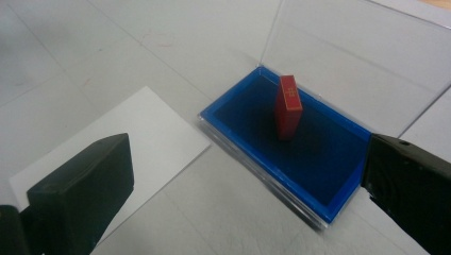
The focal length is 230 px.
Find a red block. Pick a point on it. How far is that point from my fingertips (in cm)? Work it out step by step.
Where the fingertips would meet: at (243, 145), depth: about 11.2 cm
Red block: at (288, 105), depth: about 15.2 cm
Forward = object depth - fingertip depth = 15.2 - 11.2 = 4.0 cm
Right of the fingertips: about 3.3 cm
Down from the fingertips: about -2.3 cm
Total distance = sqrt(forward^2 + right^2 + down^2) = sqrt(4.0^2 + 3.3^2 + (-2.3)^2) = 5.7 cm
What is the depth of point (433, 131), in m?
0.20
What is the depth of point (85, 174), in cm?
6.3
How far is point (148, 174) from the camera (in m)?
0.20
